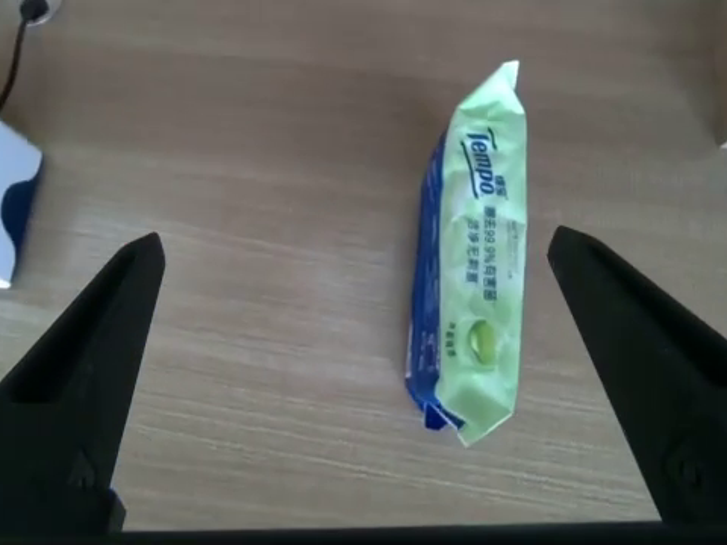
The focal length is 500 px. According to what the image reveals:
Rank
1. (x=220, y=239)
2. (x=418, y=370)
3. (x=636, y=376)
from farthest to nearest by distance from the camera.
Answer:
(x=220, y=239)
(x=418, y=370)
(x=636, y=376)

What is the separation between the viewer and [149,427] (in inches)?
12.78

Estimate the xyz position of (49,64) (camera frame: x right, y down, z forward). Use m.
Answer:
(-0.265, -0.176, 0.393)

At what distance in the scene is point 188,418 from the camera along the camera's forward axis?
1.075ft

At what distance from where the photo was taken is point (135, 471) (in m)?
0.317

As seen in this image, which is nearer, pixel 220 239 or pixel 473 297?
pixel 473 297

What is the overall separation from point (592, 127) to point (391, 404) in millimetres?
270

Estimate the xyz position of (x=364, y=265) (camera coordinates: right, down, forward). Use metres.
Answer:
(0.000, -0.005, 0.363)

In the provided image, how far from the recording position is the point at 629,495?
334mm

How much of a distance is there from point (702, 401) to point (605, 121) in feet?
1.285

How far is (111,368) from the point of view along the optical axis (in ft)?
0.275

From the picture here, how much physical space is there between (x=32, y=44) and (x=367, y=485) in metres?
0.446

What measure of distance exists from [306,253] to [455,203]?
0.424ft

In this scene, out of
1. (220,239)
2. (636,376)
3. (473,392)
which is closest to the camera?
(636,376)

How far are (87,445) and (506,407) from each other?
0.205 m

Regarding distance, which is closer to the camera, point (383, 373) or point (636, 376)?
point (636, 376)

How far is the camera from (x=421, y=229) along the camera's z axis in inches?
13.76

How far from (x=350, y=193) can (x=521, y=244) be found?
0.493ft

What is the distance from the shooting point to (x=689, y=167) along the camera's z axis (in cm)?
40.9

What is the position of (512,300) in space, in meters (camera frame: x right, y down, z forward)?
(0.074, 0.014, 0.257)

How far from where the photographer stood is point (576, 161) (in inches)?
15.76

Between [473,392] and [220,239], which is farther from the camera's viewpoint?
[220,239]

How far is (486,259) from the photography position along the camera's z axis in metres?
0.263
